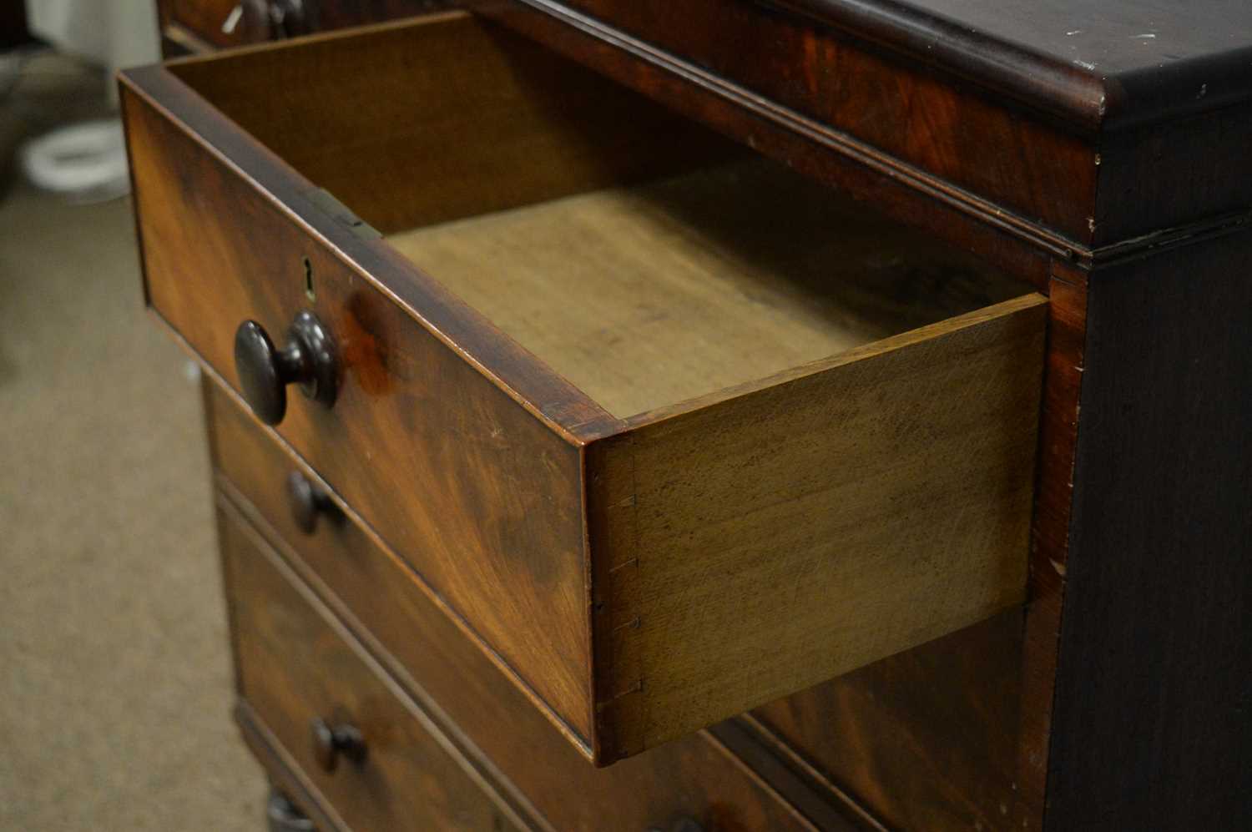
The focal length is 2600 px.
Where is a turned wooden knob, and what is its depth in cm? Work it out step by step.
Location: (285, 365)
Edge pixels: (239, 377), (337, 353)
Size in pixels = √((337 − 239)² + (377 − 353)²) = 101 px
Physical size ≈ 6.0 cm
Distance from the camera = focal length × physical size ÷ size in pixels = 2600 × 6.0 ÷ 101 = 154.5 cm
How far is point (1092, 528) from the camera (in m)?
1.396
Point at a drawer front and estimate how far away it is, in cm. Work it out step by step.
Location: (381, 412)
Edge pixels: (125, 102), (586, 732)
Size in pixels = √((586 − 125)² + (732 − 102)²) = 781 px
Physical size ≈ 44.2 cm
Distance from the camera = focal length × physical size ÷ size in pixels = 2600 × 44.2 ÷ 781 = 147.1 cm
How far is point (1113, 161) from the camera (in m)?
1.287
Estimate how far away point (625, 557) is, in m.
1.296
